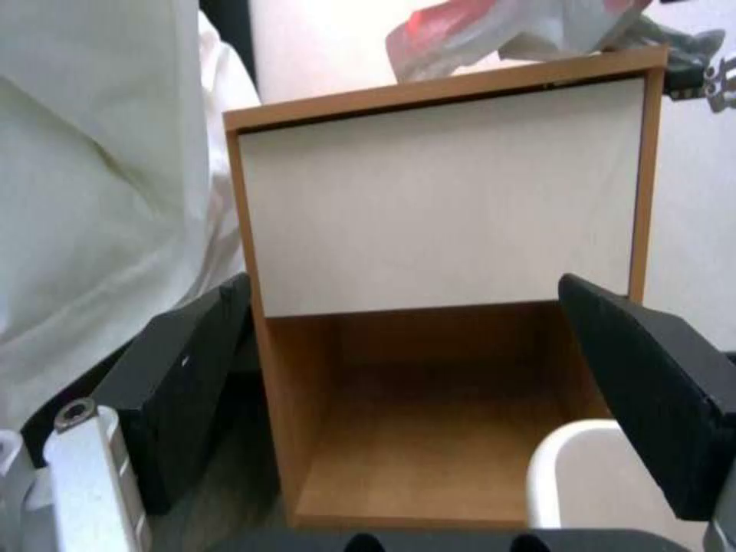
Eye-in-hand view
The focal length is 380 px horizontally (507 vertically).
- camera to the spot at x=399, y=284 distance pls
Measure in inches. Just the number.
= 15.0
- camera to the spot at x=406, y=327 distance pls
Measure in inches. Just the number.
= 28.0
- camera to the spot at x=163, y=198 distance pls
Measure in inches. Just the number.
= 9.7
